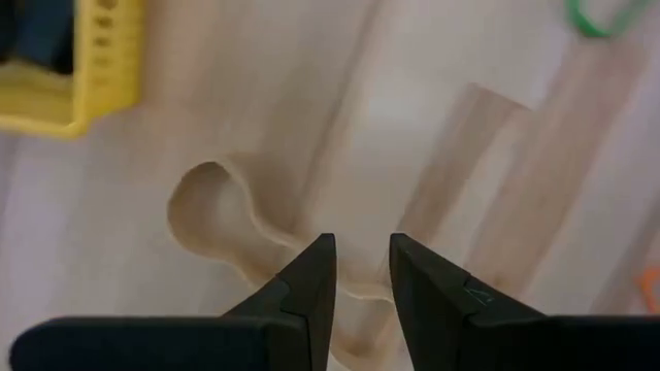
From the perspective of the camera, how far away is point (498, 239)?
0.188 m

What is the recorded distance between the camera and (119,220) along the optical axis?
6.95 inches

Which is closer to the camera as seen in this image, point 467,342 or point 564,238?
point 467,342

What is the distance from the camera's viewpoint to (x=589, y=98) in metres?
0.175

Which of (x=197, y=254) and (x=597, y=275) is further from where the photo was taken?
(x=597, y=275)

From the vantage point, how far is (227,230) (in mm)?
178

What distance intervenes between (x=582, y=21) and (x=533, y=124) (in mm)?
55

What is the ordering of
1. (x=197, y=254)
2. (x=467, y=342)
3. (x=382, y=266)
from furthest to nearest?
(x=382, y=266)
(x=197, y=254)
(x=467, y=342)

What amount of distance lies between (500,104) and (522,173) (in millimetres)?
40

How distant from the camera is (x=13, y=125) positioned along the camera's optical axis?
0.363 ft

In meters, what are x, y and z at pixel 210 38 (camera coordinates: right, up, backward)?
(-0.059, 0.073, -0.162)

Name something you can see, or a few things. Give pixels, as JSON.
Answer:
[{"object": "tan rubber band", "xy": [177, 210]}]

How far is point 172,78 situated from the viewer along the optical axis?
0.164m

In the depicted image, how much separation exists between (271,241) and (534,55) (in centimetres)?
16.8

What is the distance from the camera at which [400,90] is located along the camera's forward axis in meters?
0.170

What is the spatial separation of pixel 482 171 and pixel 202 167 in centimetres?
14.6

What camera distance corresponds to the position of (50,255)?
178mm

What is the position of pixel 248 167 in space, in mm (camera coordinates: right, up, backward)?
(-44, 11, -174)
